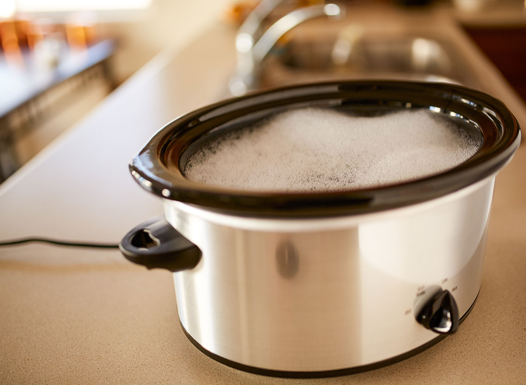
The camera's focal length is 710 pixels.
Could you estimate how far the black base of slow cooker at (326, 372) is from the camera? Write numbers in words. Sixty-one centimetres
